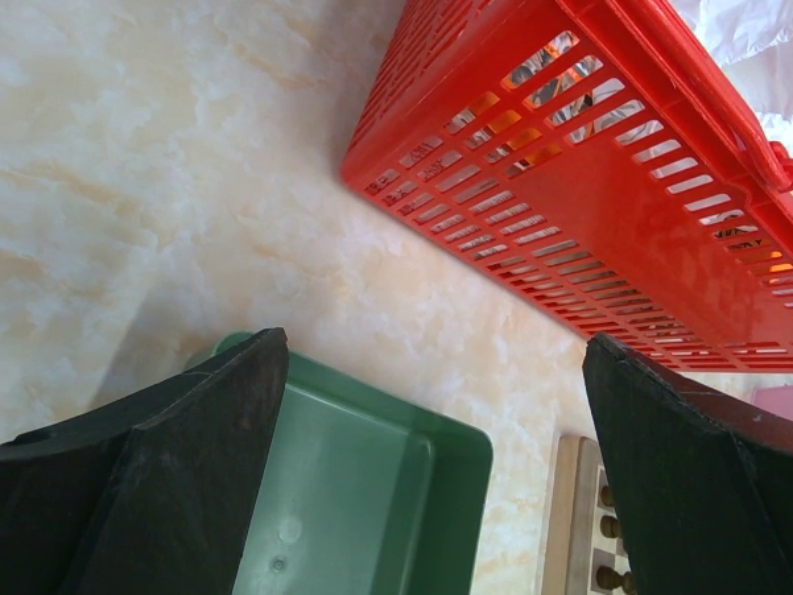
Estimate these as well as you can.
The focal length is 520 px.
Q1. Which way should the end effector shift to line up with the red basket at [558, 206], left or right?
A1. Pretty sure it's right.

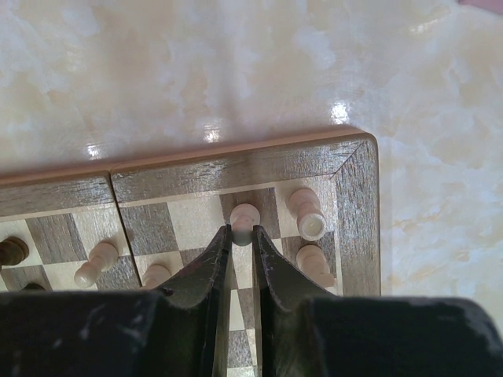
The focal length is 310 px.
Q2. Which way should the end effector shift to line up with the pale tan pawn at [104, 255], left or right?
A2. Pretty sure it's left.

